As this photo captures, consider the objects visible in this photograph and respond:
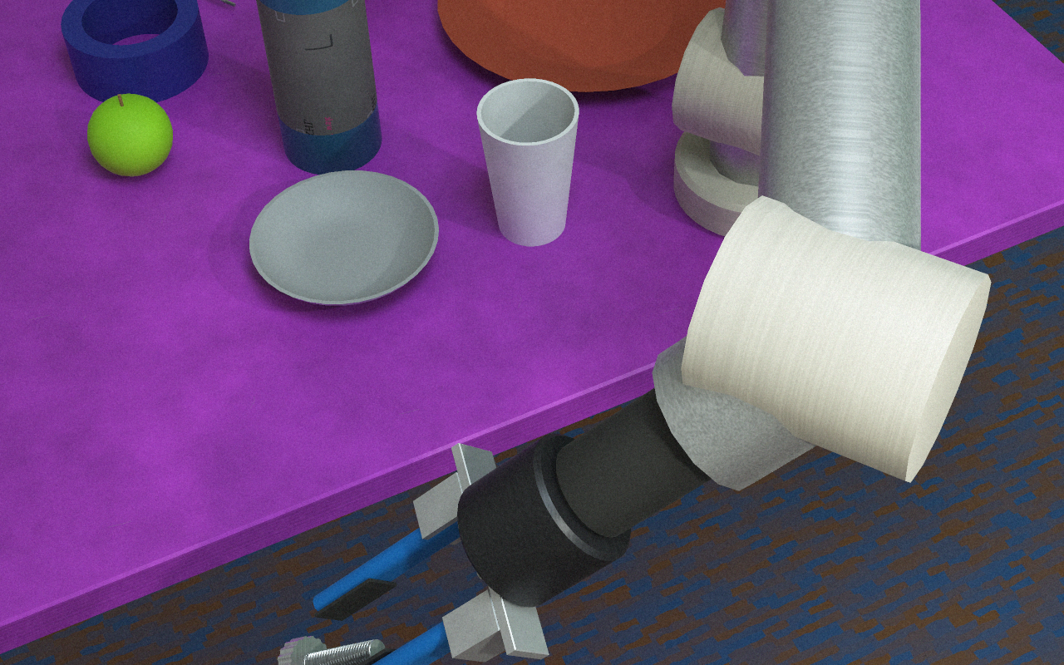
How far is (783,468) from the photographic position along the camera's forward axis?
207.4 centimetres

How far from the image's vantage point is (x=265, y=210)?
117.5cm

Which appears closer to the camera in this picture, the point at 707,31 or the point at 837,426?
the point at 837,426

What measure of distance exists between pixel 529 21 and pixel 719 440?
751 mm

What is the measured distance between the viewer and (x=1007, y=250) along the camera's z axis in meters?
2.320

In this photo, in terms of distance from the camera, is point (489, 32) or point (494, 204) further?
point (489, 32)

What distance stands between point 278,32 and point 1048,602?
1.236 meters

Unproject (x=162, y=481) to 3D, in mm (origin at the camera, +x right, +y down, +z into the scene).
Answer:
(-238, 96, 1048)

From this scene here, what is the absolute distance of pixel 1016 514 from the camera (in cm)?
201.6

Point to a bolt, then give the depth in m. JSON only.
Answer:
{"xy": [321, 656], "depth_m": 0.820}

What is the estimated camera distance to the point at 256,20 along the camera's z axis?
4.487ft

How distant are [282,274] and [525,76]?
0.267 m

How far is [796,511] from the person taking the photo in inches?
79.87

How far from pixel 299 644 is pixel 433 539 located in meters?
0.101

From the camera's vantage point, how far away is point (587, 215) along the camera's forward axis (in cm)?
120.0

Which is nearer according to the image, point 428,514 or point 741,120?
point 428,514

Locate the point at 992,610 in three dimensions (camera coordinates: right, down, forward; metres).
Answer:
(0.544, 0.329, 1.926)

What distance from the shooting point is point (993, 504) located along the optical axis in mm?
2028

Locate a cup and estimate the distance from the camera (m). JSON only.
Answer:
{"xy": [530, 166], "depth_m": 1.111}
